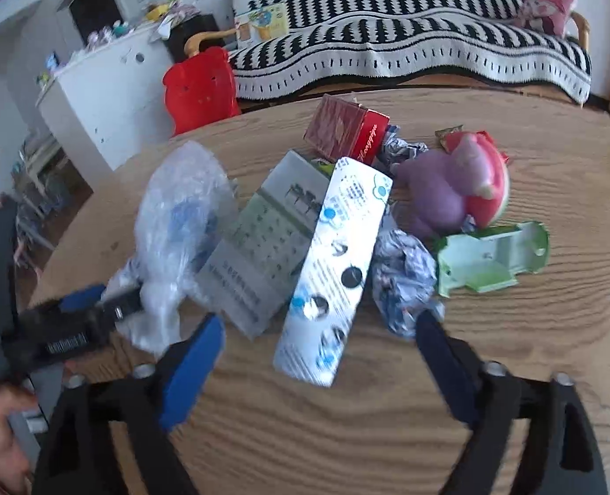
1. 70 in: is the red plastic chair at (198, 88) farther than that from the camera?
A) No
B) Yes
A
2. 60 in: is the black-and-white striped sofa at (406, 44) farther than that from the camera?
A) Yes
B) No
B
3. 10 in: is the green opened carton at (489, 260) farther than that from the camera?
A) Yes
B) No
B
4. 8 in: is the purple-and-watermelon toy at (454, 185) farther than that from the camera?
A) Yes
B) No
B
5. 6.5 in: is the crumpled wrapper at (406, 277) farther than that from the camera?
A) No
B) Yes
A
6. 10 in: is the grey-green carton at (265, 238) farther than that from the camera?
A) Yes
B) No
B
